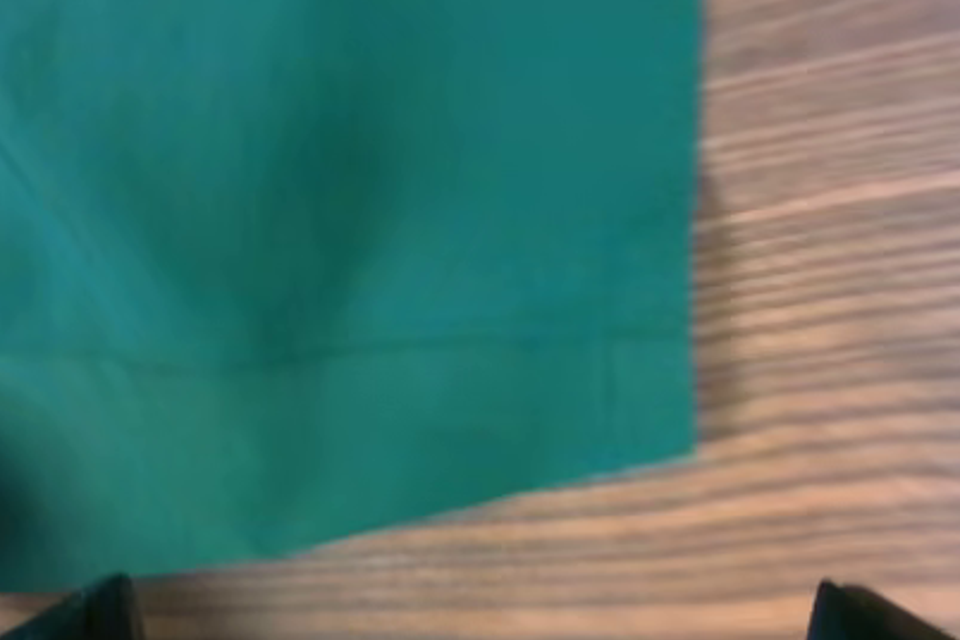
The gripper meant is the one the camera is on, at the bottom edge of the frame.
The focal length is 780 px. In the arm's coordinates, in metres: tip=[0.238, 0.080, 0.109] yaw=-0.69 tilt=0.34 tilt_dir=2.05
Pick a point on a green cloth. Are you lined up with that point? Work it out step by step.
Green cloth: at (218, 175)
Going straight down, the gripper lands at: (636, 342)
Error right in the picture ≈ -0.119 m
Error up in the picture ≈ 0.039 m
Picture right, in the arm's axes = (cos(yaw), sin(yaw)) = (cos(-0.69), sin(-0.69)) = (0.771, -0.637)
Picture up, in the arm's axes = (-sin(yaw), cos(yaw)) = (0.637, 0.771)
Move = error right * picture right + error up * picture up = -0.119 * (0.771, -0.637) + 0.039 * (0.637, 0.771) = (-0.067, 0.106) m
New position = tip + move = (0.238, 0.080) + (-0.067, 0.106) = (0.171, 0.186) m
Length of the move = sqrt((-0.067)^2 + 0.106^2) = 0.125 m
Lined up (within 0.02 m)? 0.125 >= 0.02, so no
